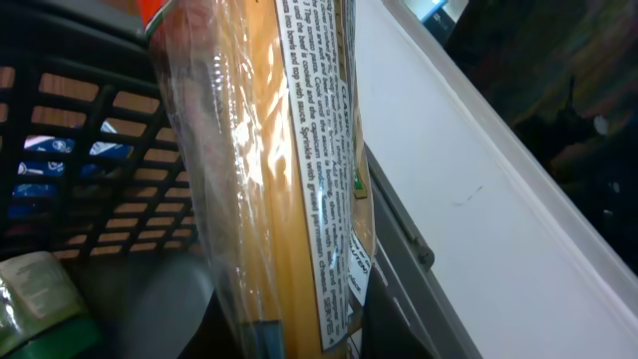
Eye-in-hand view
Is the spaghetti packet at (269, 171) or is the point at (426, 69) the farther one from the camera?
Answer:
The point at (426, 69)
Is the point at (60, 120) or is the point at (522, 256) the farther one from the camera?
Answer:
The point at (522, 256)
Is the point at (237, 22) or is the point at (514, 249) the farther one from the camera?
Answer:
The point at (514, 249)
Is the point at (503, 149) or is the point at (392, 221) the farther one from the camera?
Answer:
The point at (503, 149)
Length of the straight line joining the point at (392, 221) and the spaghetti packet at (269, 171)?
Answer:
209 mm
